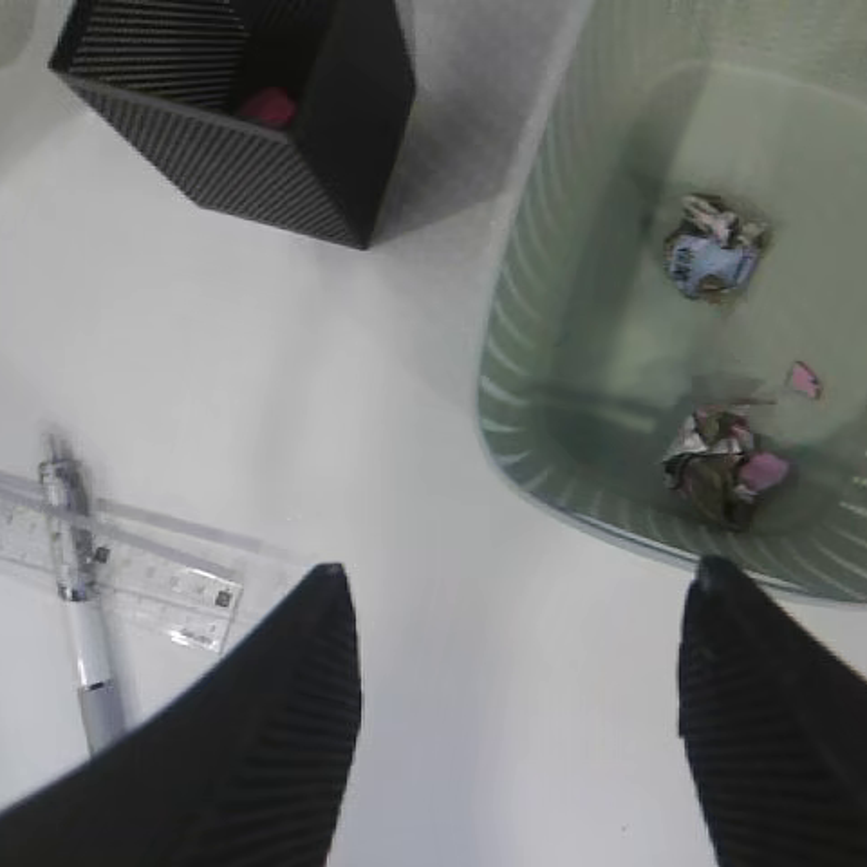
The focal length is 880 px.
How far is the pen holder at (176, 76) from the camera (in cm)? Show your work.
Real span ≈ 12.4 cm
Opposite edges: (60, 40), (402, 131)
Span in pixels = √((402 − 60)² + (131 − 40)²) = 354 px
Distance from the camera = focal length × real span ÷ span in pixels = 880 × 12.4 ÷ 354 = 30.8 cm
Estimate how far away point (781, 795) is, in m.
0.082
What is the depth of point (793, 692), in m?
0.084
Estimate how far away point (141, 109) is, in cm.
25.5
